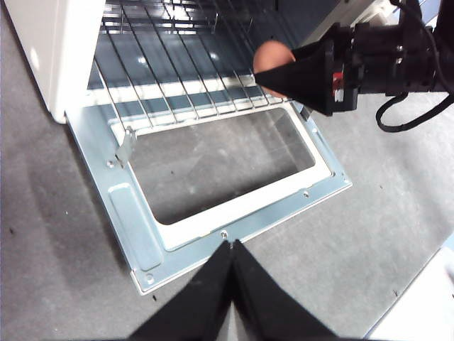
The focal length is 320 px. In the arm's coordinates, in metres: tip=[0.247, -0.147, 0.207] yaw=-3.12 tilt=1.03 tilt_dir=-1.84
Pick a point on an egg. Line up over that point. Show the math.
Egg: at (271, 57)
Spot straight below the gripper: (134, 326)
Error right in the image ≈ 0.075 m
Error up in the image ≈ 0.243 m
Image right, in the arm's axes = (cos(yaw), sin(yaw)) = (cos(-3.12), sin(-3.12)) = (-1.000, -0.022)
Image up, in the arm's axes = (-sin(yaw), cos(yaw)) = (0.022, -1.000)
Move = error right × image right + error up × image up = 0.075 × (-1.000, -0.022) + 0.243 × (0.022, -1.000) = (-0.070, -0.245) m
Target = tip + move = (0.247, -0.147) + (-0.070, -0.245) = (0.177, -0.392) m
Distance to move = √((-0.070)² + (-0.245)²) = 0.255 m
Already lined up (within 0.02 m)? 0.255 ≥ 0.02, so no
